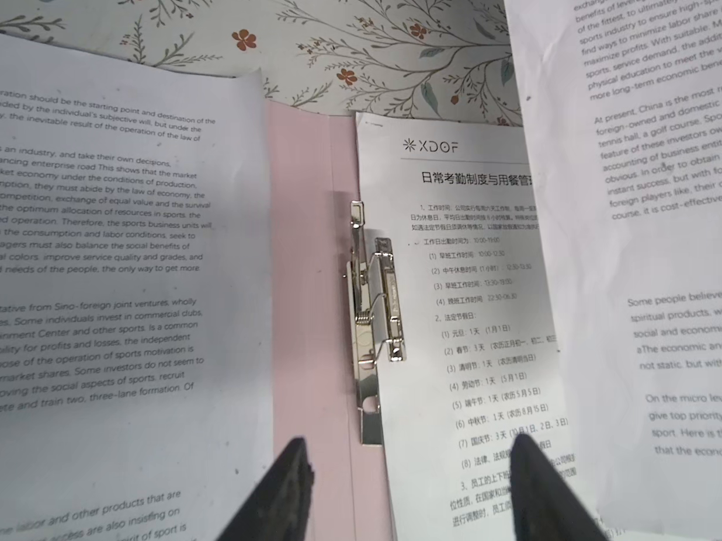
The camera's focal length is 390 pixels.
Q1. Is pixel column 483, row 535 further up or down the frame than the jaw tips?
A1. Down

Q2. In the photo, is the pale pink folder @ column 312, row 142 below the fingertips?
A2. No

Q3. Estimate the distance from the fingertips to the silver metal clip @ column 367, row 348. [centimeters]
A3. 14 cm

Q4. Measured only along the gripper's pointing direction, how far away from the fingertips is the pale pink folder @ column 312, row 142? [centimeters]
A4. 20 cm

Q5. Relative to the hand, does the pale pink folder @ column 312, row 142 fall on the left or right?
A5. Left

